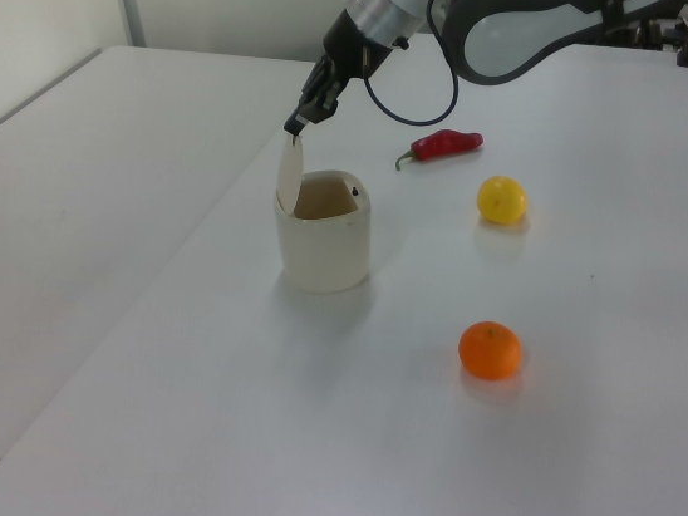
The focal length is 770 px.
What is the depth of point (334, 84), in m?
0.909
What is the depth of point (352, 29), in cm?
87.7
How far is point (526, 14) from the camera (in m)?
0.745
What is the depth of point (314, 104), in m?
0.904
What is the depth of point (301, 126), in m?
0.980
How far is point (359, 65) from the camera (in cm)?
89.2
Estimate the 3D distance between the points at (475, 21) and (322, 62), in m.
0.240
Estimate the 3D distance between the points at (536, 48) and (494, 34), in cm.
4.8
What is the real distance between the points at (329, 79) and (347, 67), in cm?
2.7
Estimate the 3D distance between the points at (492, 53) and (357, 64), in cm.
18.3
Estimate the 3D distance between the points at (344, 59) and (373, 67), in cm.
3.7
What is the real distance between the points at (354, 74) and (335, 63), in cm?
2.6
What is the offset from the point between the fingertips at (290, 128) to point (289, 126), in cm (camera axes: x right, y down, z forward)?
-0.1, -0.1, -1.6
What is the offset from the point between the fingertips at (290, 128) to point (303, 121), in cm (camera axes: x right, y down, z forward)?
1.7, -0.6, -2.6
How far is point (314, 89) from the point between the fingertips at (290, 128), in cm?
8.0
